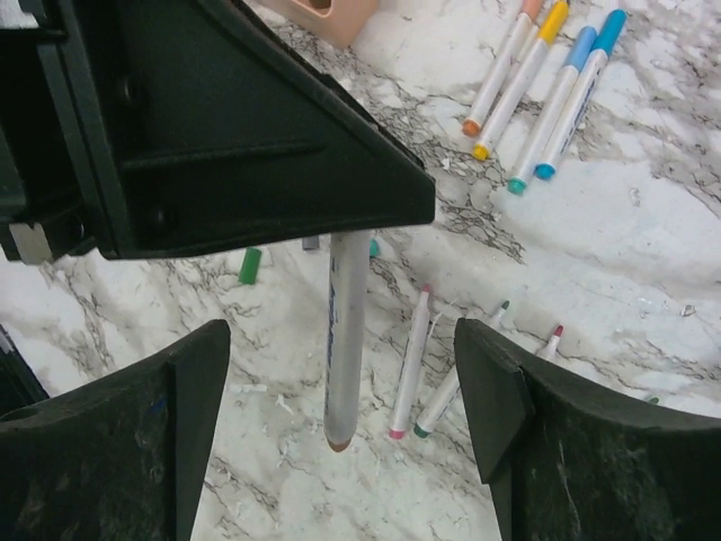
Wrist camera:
Which side of the teal cap seen at (614, 23) do I nudge, right or left, so it ends up closer to the middle of the image?
Right
If the white pen seen at (421, 315) should be pushed toward the teal cap seen at (614, 23), do the fingers go on its right or left side in the camera image?
Left
To close the horizontal gap between the white pen seen at (421, 315) and the gripper by moving only the white pen seen at (421, 315), should it be shifted right or left?
Left
